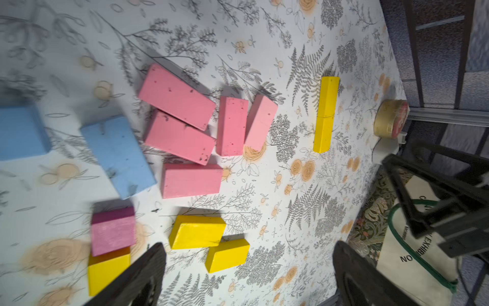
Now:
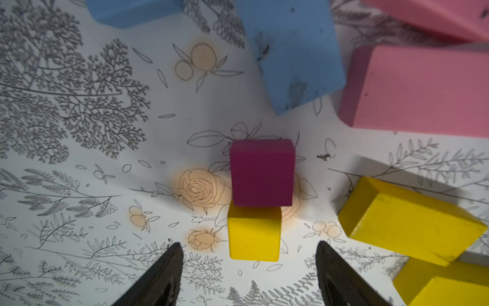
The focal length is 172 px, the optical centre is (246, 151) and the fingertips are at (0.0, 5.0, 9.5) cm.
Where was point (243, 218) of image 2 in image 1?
[101, 262]
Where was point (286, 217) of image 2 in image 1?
[134, 251]
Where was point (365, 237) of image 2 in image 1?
[180, 246]
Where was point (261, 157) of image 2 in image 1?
[113, 222]
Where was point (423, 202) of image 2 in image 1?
[201, 221]
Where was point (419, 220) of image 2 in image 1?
[201, 229]
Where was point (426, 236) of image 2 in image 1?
[205, 235]
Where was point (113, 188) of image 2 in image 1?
out of view
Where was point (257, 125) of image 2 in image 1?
[110, 202]
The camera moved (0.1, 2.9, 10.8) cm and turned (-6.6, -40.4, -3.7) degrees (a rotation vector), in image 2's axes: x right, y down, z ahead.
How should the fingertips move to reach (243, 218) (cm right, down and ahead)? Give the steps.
Match in image 1: (101, 262)
Lens distortion: small
Corrected for the turn = (101, 262) rotated by (6.6, 40.4, 3.7) degrees = (246, 210)
Shift in y = 210 − 218 = -8 px, too small to triangulate
Depth ≈ 9.1 cm
Right of the camera ≈ -0.2 cm
Down from the camera ≈ 3.3 cm
From the fingertips = (right, down, depth) − fingertips = (-0.2, 3.3, 9.1) − (0.0, 5.0, 9.5) = (-0.2, -1.7, -0.4) cm
Would the fingertips close on that exact spot? maybe
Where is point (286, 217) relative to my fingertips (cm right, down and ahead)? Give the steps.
Match in image 1: (134, 251)
Lens distortion: small, but non-square pixels can throw off triangulation
Depth ≈ 10.9 cm
Right of the camera ≈ 2.5 cm
Down from the camera ≈ 3.9 cm
From the fingertips = (right, down, depth) − fingertips = (2.5, 3.9, 10.9) − (0.0, 5.0, 9.5) = (2.5, -1.1, 1.4) cm
Would the fingertips close on that exact spot? no
